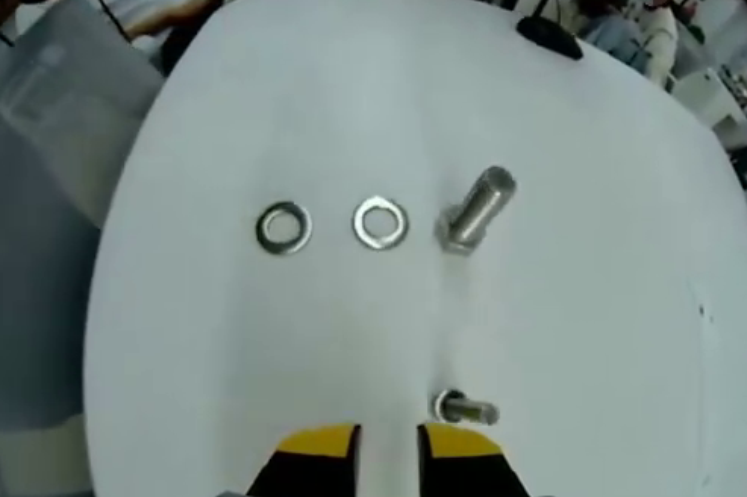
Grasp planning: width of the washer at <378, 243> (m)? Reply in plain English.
A grasp on the washer at <378, 243> requires a jaw opening of about 0.035 meters.
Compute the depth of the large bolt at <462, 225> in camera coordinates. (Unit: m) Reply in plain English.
The distance between the lens and the large bolt at <462, 225> is 0.178 meters.
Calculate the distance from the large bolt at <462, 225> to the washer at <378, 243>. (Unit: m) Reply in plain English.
Measured point to point, the large bolt at <462, 225> and the washer at <378, 243> are 0.053 meters apart.
